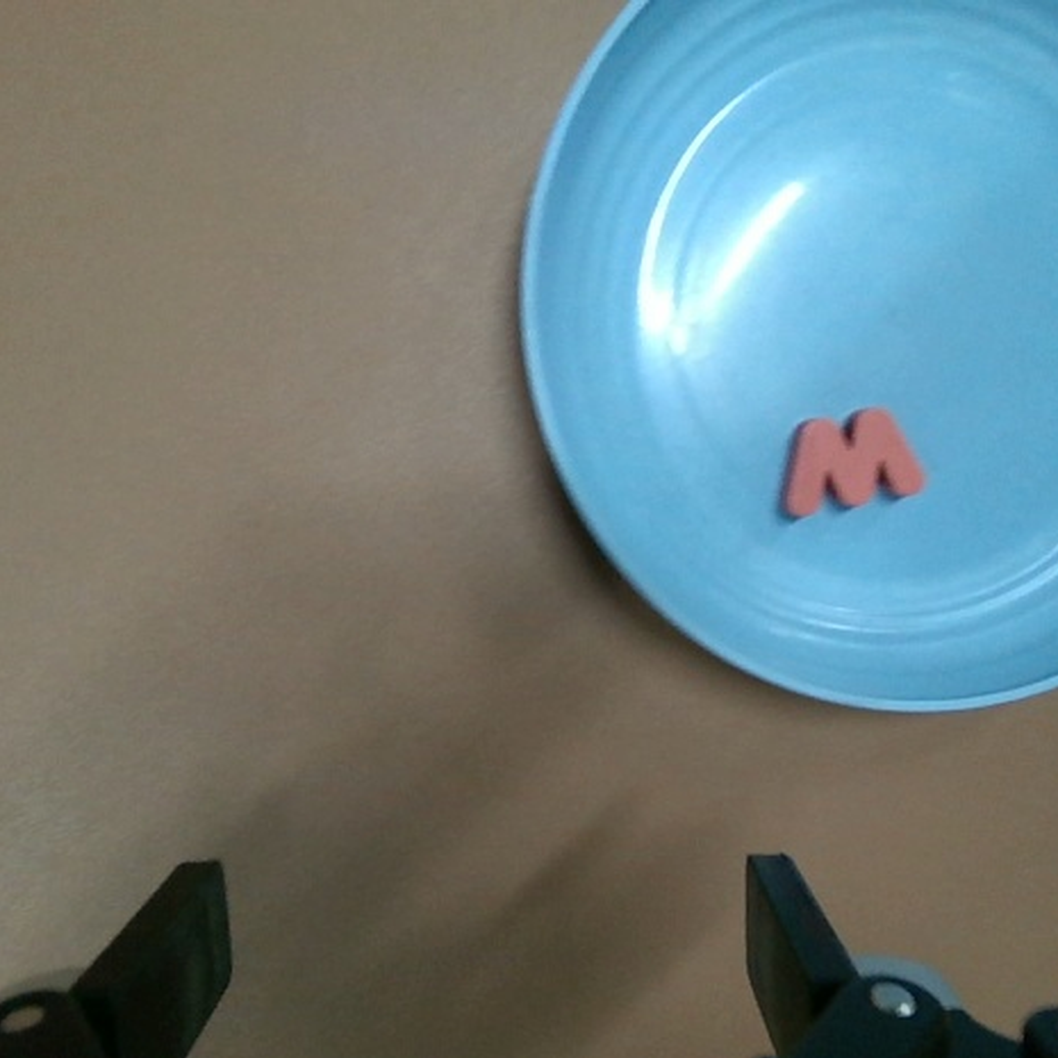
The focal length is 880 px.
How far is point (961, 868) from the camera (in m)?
0.244
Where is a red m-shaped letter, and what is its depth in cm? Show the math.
Position in the image: (847, 460)
Edge pixels: (788, 471), (909, 448)
Apparent span = sqrt((909 - 788)**2 + (471 - 448)**2) = 123 px
Physical span ~ 3.2 cm
Distance = focal length * physical span / apparent span = 880 * 3.2 / 123 = 22.9 cm
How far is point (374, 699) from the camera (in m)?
0.231
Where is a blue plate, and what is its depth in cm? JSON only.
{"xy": [968, 217], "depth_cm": 22.6}
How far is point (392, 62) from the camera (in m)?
0.218
